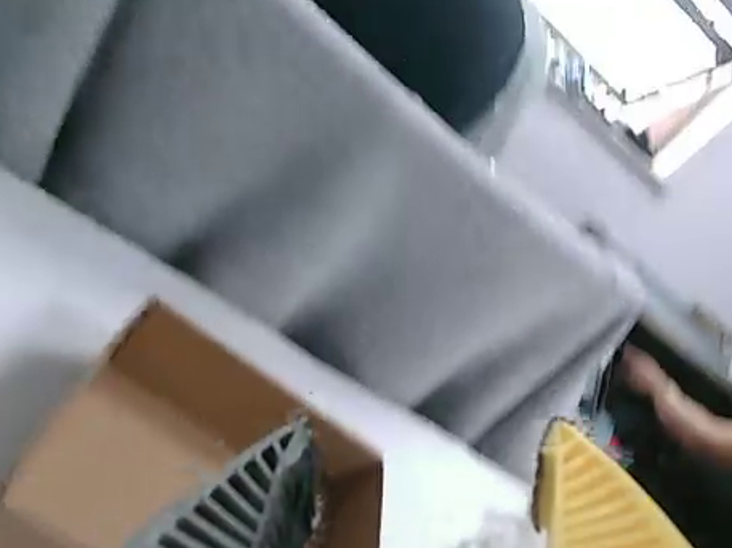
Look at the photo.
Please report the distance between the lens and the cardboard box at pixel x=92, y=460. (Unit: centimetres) 34.2 centimetres from the camera.
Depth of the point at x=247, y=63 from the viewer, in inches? Estimated at 18.7 inches.
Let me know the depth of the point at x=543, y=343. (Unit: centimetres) I'd say 61.1 centimetres.
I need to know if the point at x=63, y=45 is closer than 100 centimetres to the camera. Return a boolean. true
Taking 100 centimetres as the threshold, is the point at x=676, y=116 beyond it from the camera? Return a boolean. true
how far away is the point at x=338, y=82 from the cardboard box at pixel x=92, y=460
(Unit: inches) Estimated: 10.9 inches.
